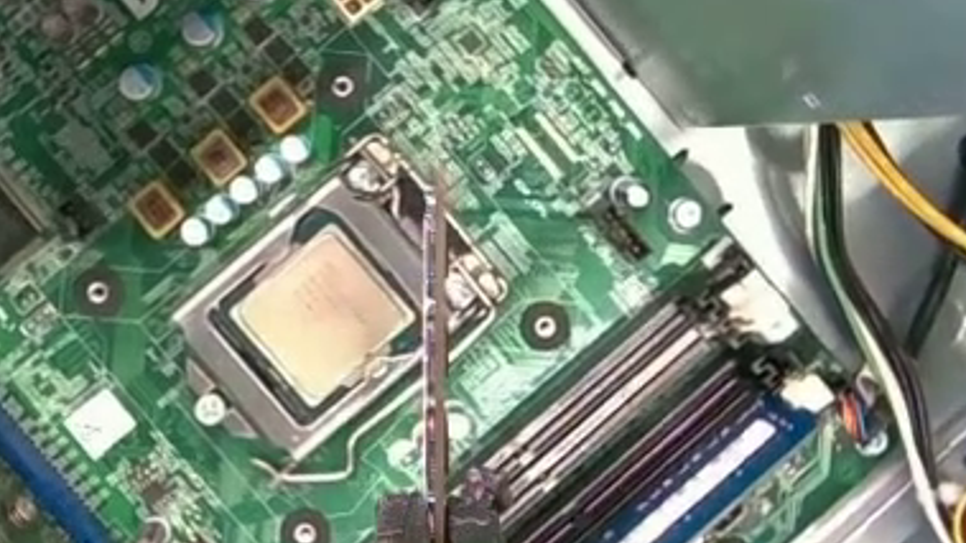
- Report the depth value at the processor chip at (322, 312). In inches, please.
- 9.2 in
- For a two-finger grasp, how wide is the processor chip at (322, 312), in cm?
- 3.2 cm
